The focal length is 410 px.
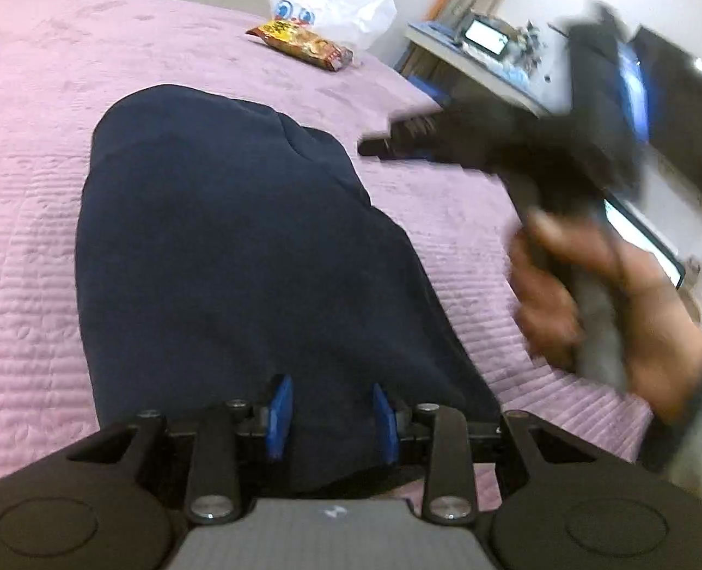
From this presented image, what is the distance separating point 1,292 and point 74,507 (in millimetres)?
214

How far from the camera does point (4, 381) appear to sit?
0.486ft

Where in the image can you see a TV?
(701,121)

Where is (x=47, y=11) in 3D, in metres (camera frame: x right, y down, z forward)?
(-0.738, -0.683, 0.618)

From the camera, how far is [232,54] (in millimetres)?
714

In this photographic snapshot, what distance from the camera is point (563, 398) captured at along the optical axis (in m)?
0.34

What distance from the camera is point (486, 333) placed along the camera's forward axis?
0.35m

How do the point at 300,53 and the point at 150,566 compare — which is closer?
the point at 150,566

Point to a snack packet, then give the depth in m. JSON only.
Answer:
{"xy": [303, 45], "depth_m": 0.860}

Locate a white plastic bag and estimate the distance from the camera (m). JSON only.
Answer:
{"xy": [330, 7], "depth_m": 1.073}

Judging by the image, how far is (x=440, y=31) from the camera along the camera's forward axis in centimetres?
204.1

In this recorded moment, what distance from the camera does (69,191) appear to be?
0.876 ft

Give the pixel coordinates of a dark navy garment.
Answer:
(238,252)

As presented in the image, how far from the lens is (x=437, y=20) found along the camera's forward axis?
2130mm

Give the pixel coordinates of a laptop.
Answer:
(646, 246)

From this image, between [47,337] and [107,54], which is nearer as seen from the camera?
[47,337]

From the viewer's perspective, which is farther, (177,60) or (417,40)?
(417,40)

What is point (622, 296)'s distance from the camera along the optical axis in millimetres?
173

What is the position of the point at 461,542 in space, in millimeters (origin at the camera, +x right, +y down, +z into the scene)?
(17, 39, 51)

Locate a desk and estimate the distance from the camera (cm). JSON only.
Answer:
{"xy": [472, 66], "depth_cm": 170.3}

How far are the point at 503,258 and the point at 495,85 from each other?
1.50 metres

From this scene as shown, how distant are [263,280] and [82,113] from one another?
14.54 inches

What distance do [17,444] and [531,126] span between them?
285 mm
